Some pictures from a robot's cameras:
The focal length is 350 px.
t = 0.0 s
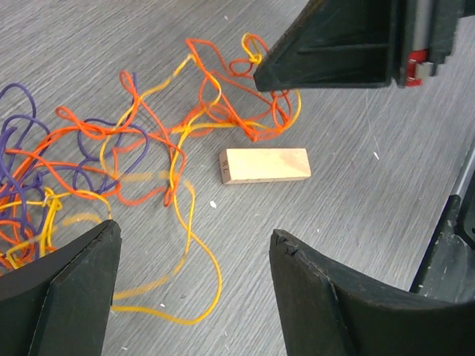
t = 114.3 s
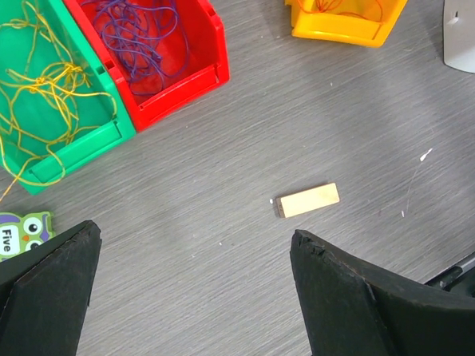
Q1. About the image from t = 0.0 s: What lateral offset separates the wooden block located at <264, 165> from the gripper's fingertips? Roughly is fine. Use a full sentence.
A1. The side-to-side move that centers the gripper on the wooden block located at <264, 165> is 0.05 meters to the right.

